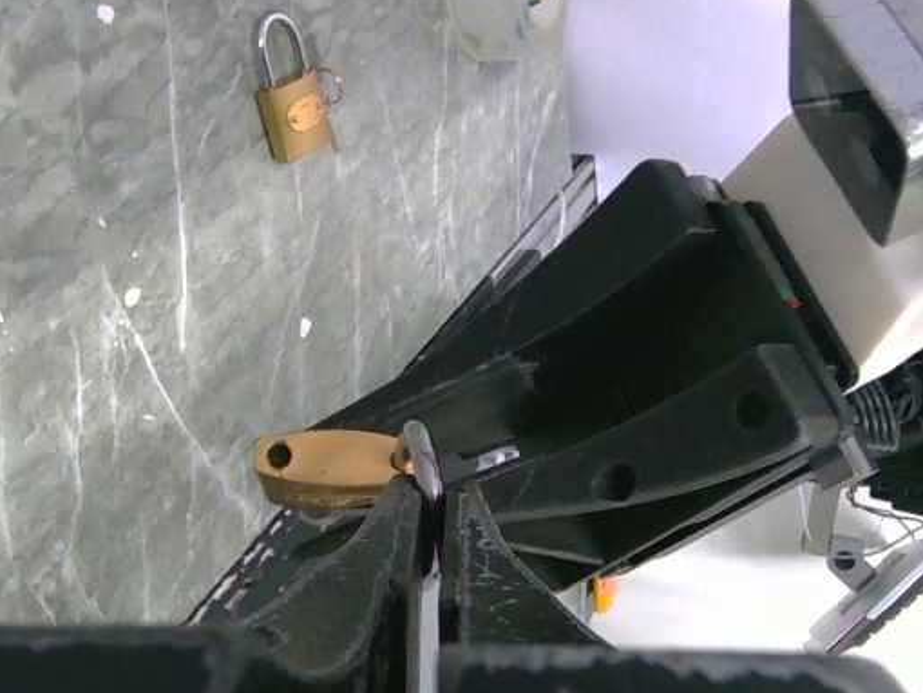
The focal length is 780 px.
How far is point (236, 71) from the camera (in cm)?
31.8
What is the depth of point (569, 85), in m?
0.756
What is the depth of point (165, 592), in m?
0.319
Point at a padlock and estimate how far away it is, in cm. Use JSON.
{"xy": [292, 104], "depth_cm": 33.6}
